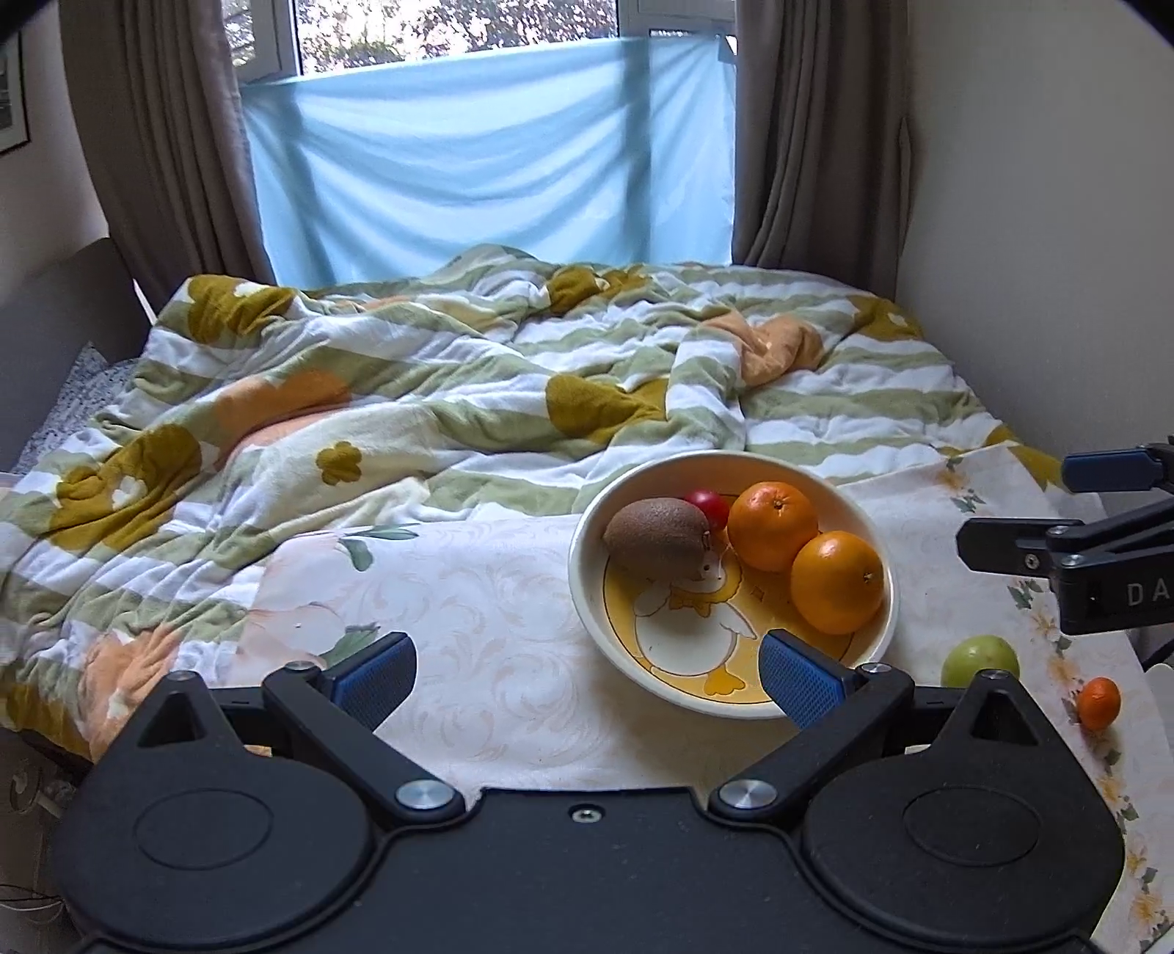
Is the kiwi narrower than a width of 0.1 metres?
=> yes
Someone wants to drag the kiwi to the green apple. Do they drag it right or left in the picture?
=> right
